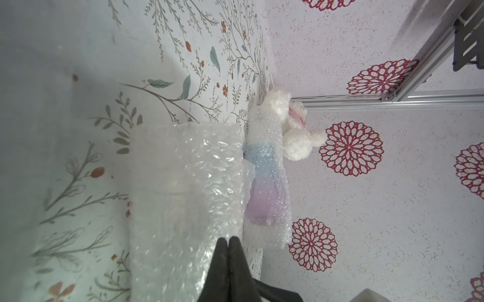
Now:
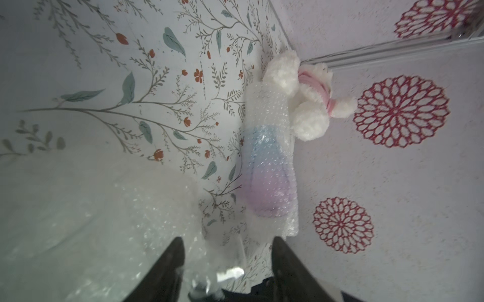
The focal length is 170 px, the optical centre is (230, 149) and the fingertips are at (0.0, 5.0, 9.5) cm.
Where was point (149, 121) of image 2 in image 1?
[194, 119]
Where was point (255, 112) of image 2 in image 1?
[259, 130]
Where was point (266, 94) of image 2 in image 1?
[268, 116]
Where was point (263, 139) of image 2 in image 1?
[265, 153]
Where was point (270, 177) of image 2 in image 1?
[271, 187]
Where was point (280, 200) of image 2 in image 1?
[280, 208]
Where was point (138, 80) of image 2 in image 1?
[192, 82]
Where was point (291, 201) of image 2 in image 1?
[288, 210]
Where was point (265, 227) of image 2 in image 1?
[267, 233]
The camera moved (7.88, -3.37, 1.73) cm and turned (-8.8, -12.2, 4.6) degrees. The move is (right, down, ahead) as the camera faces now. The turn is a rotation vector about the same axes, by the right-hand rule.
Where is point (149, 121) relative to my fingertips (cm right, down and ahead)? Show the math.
In image 1: (194, 119)
Lens distortion: small
With the camera's turn undone = (194, 119) rotated by (8.8, 12.2, -4.6) degrees = (227, 94)
Parallax in x = 227 − 149 = 78 px
Pixels from centre = 227 − 230 = -3 px
Depth = (focal length × move right − pixels from centre × move ahead) / parallax = (170 × 7.88 − (-3) × 1.73) / 78 = (1339.6 − (-5.19)) / 78 = 1344.79 / 78 = 17.2 cm
Right of the camera ≈ -8.2 cm
Down from the camera ≈ -2.7 cm
Offset = (right, down, depth) − fingertips = (-8.2, -2.7, 17.2) − (0.0, 5.0, 9.5) = (-8.2, -7.7, 7.7) cm
Between the fingers? no
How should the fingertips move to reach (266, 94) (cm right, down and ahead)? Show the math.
In image 1: (268, 116)
Lens distortion: small
With the camera's turn undone = (268, 116) rotated by (8.8, 12.2, -4.6) degrees = (307, 79)
Parallax in x = 307 − 266 = 41 px
Pixels from centre = 307 − 230 = 77 px
Depth = (focal length × move right − pixels from centre × move ahead) / parallax = (170 × 7.88 − 77 × 1.73) / 41 = (1339.6 − 133.21) / 41 = 1206.39 / 41 = 29.4 cm
Right of the camera ≈ 6.3 cm
Down from the camera ≈ -9.1 cm
Offset = (right, down, depth) − fingertips = (6.3, -9.1, 29.4) − (0.0, 5.0, 9.5) = (6.3, -14.1, 19.9) cm
Between the fingers? no
